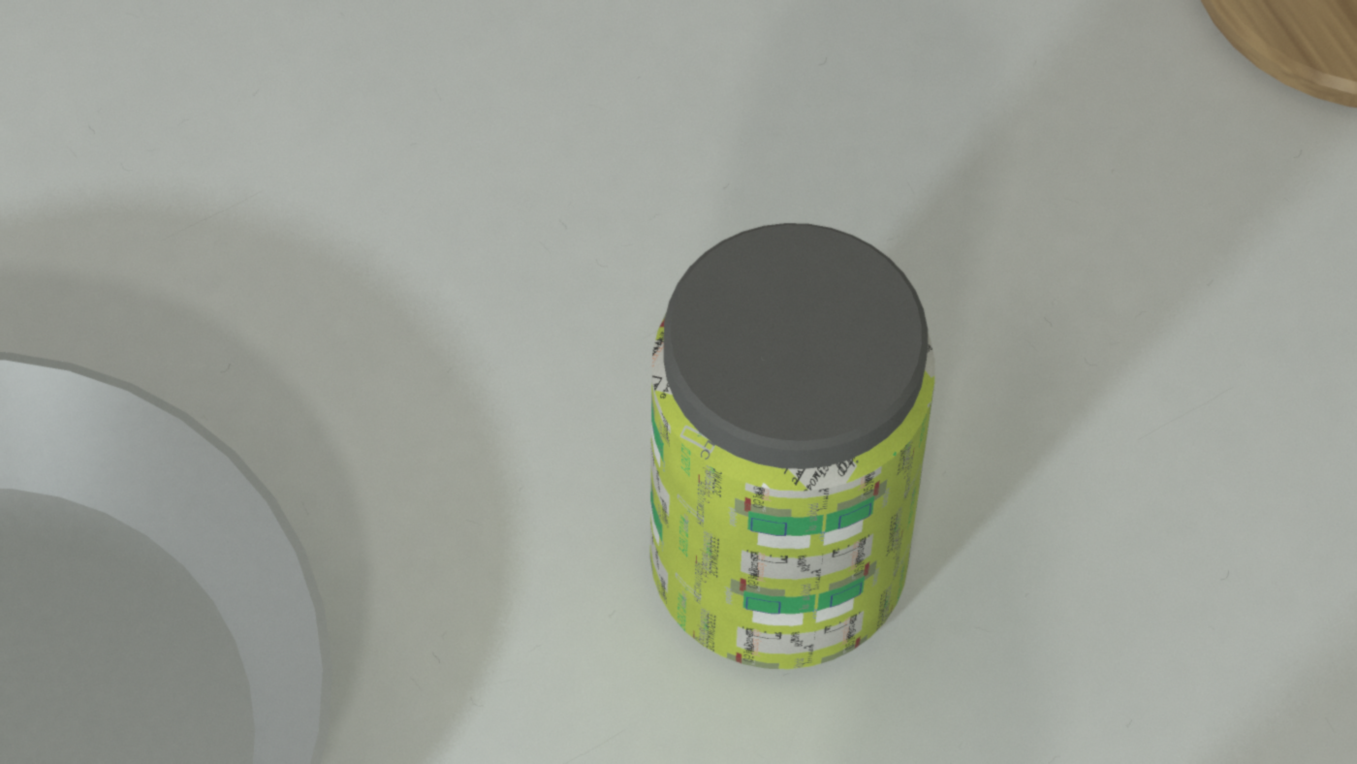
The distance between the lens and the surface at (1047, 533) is 116.3 cm.
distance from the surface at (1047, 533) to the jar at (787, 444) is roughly 17.5 cm
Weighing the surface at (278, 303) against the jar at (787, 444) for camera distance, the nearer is the jar at (787, 444).
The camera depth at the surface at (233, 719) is 112.3 cm.
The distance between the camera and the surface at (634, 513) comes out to 116.5 cm.
